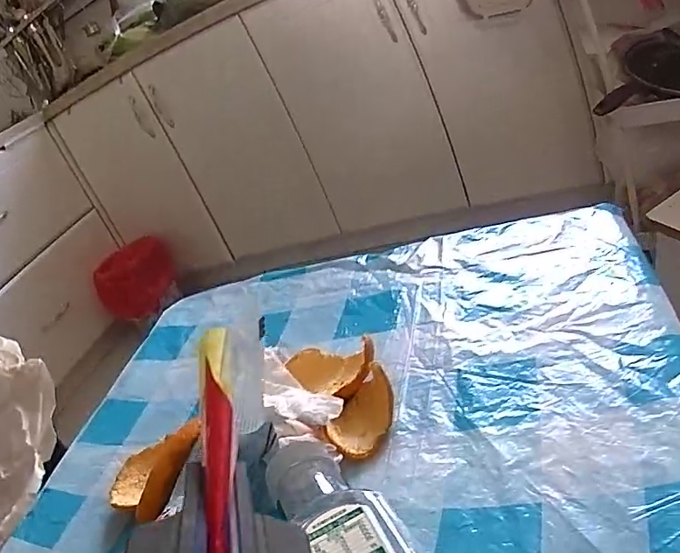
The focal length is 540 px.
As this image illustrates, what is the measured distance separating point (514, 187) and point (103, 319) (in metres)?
1.268

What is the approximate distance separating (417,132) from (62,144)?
43.09 inches

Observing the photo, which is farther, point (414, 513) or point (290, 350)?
point (290, 350)

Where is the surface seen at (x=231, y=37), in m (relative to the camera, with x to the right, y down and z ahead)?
(-0.246, -0.621, 1.270)

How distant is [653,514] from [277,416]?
0.223 m

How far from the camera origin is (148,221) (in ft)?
5.377

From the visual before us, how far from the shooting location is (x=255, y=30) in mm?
1248

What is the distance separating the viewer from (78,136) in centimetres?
151.2

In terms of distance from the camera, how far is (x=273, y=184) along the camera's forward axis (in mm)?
1488

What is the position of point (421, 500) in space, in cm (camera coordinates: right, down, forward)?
(4.9, 12.1, 27.9)

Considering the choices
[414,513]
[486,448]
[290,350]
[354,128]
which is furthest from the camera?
[354,128]

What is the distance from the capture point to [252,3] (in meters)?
1.209

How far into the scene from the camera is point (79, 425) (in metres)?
1.282

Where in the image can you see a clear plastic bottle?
[351,534]

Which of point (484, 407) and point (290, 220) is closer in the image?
point (484, 407)

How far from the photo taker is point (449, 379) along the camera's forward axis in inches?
14.09

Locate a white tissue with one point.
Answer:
[294, 402]

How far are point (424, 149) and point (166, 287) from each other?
33.65 inches

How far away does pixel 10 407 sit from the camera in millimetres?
168
